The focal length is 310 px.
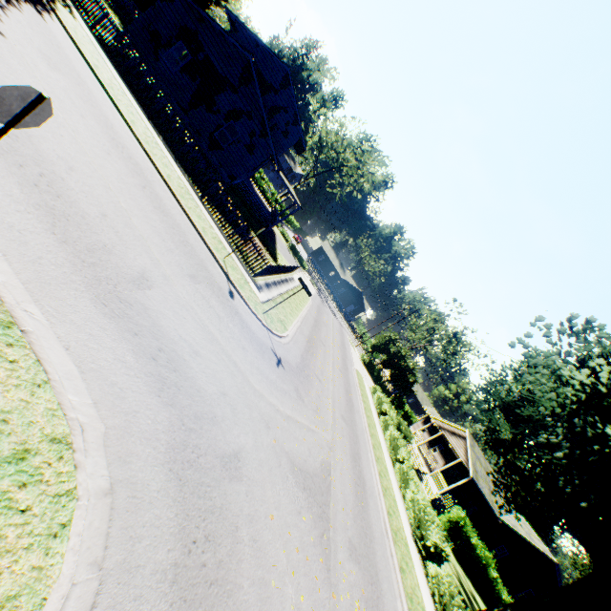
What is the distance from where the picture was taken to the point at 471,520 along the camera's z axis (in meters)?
29.1

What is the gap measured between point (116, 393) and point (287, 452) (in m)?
5.49

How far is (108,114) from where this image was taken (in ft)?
36.9

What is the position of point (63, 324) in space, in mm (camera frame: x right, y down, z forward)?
(-3726, 287, 4703)

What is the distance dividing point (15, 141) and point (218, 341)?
19.8 ft

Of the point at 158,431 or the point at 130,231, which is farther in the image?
the point at 130,231

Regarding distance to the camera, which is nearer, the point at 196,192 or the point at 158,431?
the point at 158,431

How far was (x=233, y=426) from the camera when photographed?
714 cm

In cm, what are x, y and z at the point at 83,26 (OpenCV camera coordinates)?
(-1045, -1315, 1438)

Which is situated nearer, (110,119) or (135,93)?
(110,119)

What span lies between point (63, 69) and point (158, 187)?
14.0 feet

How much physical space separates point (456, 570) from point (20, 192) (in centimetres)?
3035

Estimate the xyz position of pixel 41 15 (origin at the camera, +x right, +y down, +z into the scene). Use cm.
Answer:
(-935, -1026, 1082)

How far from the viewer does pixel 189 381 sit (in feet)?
21.7

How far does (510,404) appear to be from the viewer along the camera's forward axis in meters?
20.3

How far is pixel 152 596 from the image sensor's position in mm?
3670

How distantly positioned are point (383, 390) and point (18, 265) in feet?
160

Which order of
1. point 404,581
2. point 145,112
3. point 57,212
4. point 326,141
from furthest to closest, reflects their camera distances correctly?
point 326,141 > point 145,112 > point 404,581 > point 57,212

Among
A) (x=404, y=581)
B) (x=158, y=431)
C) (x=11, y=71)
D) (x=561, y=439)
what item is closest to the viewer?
(x=158, y=431)

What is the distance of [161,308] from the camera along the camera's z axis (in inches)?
286

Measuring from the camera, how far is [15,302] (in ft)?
13.5

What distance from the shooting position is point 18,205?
5.21m

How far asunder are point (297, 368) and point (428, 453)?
3478cm
